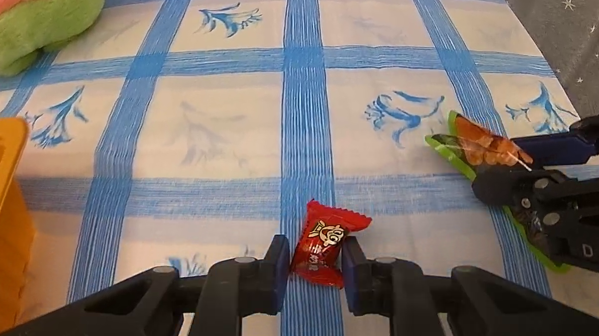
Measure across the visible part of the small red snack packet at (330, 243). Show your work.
Real size ≈ 3.4 cm
Opposite edges: (319, 283), (340, 208)
Apparent size = √((340 − 319)² + (283 − 208)²) = 78 px
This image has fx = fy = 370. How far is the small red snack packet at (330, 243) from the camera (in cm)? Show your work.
Distance from the camera = focal length × real size / apparent size = 370 × 3.4 / 78 = 16.1 cm
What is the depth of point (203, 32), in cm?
27.4
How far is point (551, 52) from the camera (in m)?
0.703
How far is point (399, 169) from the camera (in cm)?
20.4
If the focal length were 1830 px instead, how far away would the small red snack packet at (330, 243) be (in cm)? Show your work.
Distance from the camera = focal length × real size / apparent size = 1830 × 3.4 / 78 = 79.8 cm
